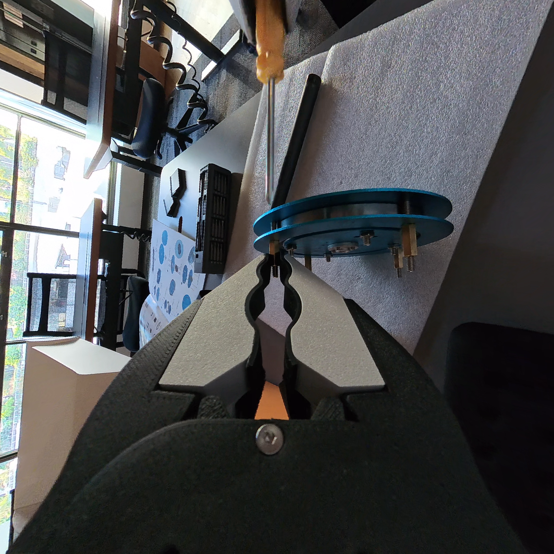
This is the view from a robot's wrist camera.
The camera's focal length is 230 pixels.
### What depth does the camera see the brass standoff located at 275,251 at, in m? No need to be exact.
It's 0.13 m away.

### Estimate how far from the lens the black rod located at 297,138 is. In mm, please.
It's 258 mm away.

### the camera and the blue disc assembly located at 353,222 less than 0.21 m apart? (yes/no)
yes

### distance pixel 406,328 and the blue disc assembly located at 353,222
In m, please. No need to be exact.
My estimate is 0.12 m.

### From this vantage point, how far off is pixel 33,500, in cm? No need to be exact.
Roughly 45 cm.

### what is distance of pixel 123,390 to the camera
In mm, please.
Roughly 64 mm.

